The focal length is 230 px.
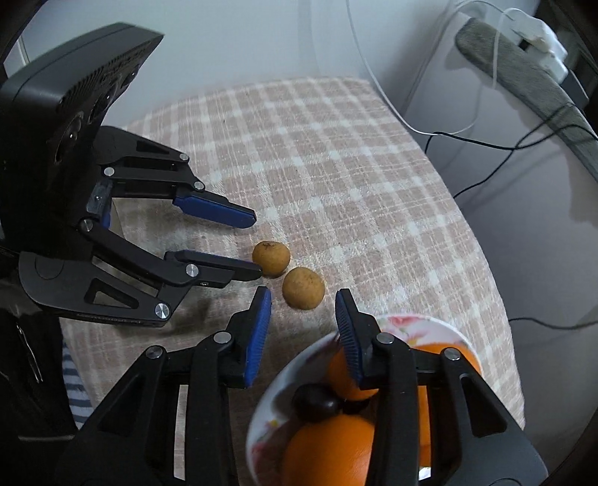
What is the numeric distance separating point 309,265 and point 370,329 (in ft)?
0.303

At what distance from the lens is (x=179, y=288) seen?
10.2cm

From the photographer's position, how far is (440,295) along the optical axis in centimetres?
17.1

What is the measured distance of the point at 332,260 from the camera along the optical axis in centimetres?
17.7

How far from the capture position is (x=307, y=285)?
144mm

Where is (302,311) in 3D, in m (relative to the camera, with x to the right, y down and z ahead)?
(0.002, 0.054, 0.160)

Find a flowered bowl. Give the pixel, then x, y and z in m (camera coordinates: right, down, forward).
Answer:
(269, 396), at (-0.018, 0.091, 0.107)

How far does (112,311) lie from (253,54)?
317 millimetres

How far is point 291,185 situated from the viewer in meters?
0.201

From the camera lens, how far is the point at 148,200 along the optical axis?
180 millimetres

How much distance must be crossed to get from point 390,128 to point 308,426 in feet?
1.004

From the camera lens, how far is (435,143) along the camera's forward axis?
368 millimetres

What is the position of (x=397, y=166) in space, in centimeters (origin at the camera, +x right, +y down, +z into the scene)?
(10.4, -7.5, 22.5)

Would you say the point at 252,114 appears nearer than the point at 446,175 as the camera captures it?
Yes

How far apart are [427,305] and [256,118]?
0.256 meters

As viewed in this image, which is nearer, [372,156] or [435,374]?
[435,374]

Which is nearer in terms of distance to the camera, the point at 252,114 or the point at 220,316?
the point at 220,316

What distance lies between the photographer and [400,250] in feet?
0.607
